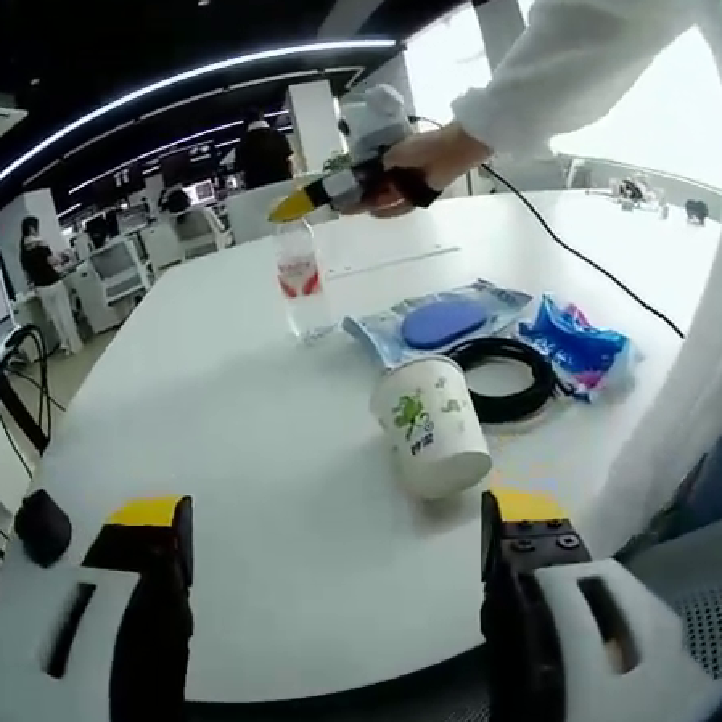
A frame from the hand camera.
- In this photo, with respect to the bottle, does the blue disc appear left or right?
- right
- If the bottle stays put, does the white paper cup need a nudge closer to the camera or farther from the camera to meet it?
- farther
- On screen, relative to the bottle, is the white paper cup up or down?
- down
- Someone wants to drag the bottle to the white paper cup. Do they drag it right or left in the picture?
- right
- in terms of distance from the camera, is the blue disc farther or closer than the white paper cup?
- farther
